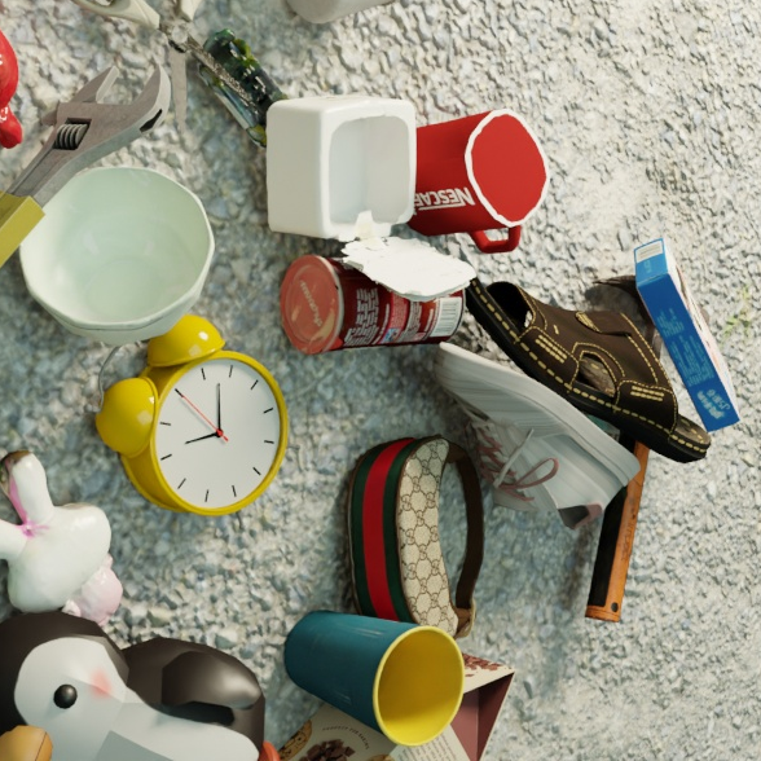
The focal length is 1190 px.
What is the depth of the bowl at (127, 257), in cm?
74.3
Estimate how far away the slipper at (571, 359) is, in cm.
95.7
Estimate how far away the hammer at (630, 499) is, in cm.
104.9
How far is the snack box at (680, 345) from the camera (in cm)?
102.9
